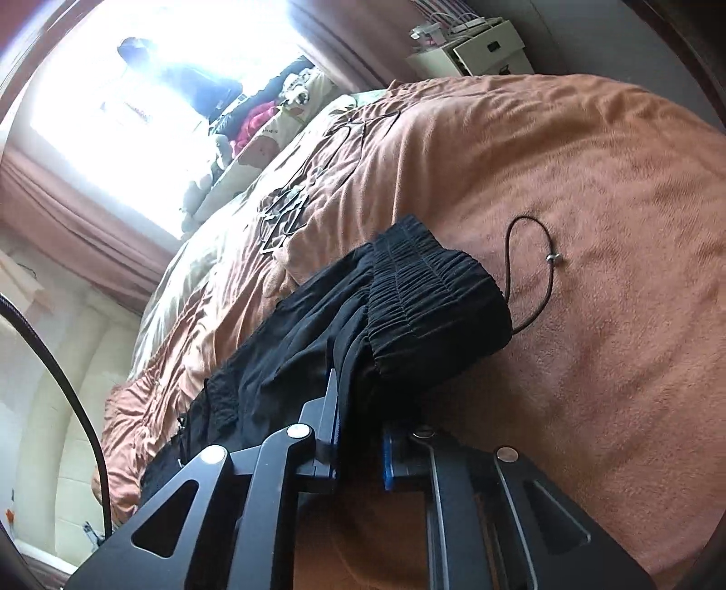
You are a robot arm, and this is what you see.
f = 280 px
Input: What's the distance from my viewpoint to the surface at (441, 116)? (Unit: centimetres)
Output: That's 23.7 cm.
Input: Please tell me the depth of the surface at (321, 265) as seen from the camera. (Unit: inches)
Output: The surface at (321, 265) sits about 10.9 in away.
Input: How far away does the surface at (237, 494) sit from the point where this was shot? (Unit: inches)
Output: I'd estimate 2.4 in.
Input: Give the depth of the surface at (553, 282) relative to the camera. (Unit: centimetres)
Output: Around 12.7 cm.
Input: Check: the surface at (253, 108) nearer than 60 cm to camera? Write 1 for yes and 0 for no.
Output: 0
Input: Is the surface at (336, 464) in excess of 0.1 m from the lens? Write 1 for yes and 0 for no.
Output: 0
